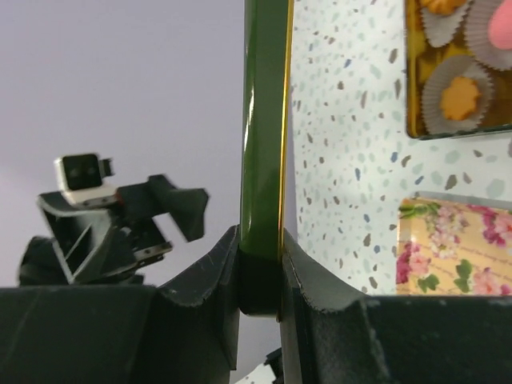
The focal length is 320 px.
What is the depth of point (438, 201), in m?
0.35
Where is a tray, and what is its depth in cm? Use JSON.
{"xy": [426, 58], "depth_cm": 33.2}
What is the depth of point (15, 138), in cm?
61.3
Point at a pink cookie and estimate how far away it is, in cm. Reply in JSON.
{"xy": [498, 23], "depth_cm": 27.2}
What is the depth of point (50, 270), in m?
0.34
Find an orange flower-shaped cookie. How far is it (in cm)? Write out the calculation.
Location: (461, 96)
Edges: (458, 120), (464, 77)
Size in the image = √((464 - 458)² + (120 - 77)²) = 43 px
Actual size ≈ 4.1 cm
Depth = focal length · actual size / size in the image = 320 · 4.1 / 43 = 30.5 cm
